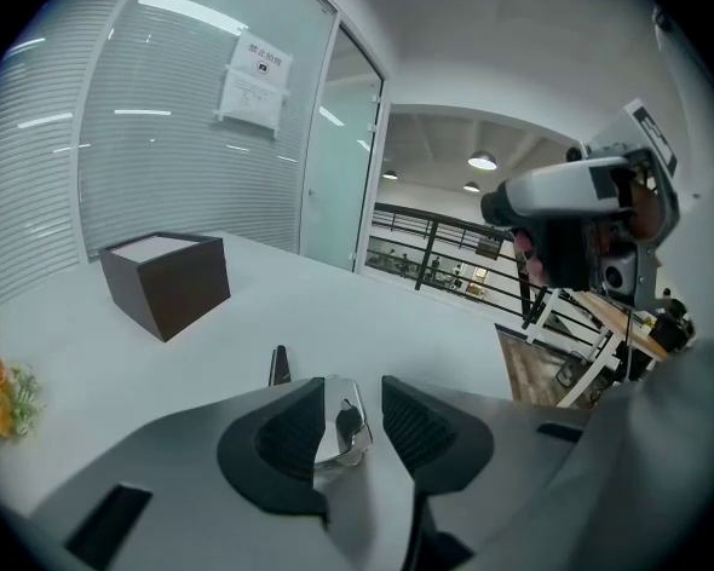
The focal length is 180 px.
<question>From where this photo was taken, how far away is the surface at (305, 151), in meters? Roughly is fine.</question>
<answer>0.96 m</answer>
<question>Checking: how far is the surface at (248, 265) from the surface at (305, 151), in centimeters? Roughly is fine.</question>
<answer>96 cm</answer>
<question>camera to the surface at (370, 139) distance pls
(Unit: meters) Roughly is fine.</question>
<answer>1.62 m</answer>
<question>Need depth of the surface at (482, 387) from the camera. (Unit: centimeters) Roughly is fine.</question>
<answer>17 cm</answer>
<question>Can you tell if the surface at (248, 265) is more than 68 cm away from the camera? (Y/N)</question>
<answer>N</answer>
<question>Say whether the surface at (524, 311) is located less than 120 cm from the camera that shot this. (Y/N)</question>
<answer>N</answer>
